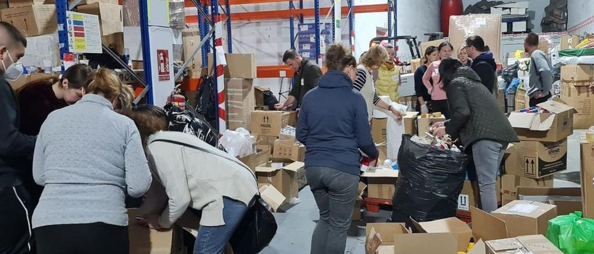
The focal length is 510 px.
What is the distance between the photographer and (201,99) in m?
5.38

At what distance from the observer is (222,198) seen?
2217 millimetres

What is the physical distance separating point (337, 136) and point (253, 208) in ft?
1.89

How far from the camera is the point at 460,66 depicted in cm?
346

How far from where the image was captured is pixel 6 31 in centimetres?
223

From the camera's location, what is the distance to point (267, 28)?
915cm

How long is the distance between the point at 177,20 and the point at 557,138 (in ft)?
11.0

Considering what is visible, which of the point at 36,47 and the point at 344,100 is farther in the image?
the point at 36,47

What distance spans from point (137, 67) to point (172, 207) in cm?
222

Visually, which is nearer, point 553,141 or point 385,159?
point 553,141

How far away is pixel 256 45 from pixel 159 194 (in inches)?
283

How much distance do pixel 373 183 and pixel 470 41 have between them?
54.8 inches

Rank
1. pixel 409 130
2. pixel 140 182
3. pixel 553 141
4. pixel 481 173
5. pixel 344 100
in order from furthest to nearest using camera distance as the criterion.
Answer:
pixel 409 130
pixel 553 141
pixel 481 173
pixel 344 100
pixel 140 182

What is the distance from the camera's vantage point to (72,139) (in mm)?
1851

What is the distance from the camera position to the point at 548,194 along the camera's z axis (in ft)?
11.9

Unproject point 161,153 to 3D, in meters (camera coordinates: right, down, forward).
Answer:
(-0.57, 0.11, 2.13)

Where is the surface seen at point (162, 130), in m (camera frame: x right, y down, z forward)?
(-0.59, 0.02, 2.23)

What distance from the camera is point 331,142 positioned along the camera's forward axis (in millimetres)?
2648

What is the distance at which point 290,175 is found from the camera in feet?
15.1

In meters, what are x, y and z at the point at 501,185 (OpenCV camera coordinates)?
(1.65, 0.47, 4.12)

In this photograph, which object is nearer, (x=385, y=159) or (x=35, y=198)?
(x=35, y=198)

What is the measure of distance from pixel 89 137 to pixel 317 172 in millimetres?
1199

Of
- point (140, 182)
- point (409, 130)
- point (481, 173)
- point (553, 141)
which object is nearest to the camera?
point (140, 182)
